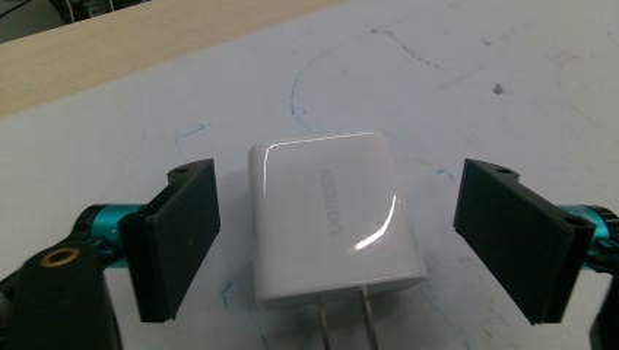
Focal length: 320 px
What depth would a depth sensor at the camera report for the white UGREEN charger seen at (332,215)? Use a full sentence. Answer: Measured from the camera, the white UGREEN charger seen at (332,215) is 3.7 inches away.
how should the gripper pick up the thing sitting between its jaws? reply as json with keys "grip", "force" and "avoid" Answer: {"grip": "close the jaws on the two opposite sides of the body", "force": "firm but gentle, since the glossy surface may slip", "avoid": "pressing on or bending the metal prongs"}
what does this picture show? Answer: it shows a white plug-in charger on a marked-up white surface, with a black gripper open around it.
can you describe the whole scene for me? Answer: a glossy white charger lies on a white surface with its two metal prongs pointing toward the camera, between two open black gripper jaws with teal parts behind them. the surface has some faint blue pen marks and smudges, and there's a strip of light wood and some dark stuff at the top left.
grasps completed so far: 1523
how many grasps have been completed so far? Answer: 1523 grasps have been completed so far.
The spot at (397,48): more than 3 inches from the lens or not? Answer yes or no. Answer: yes
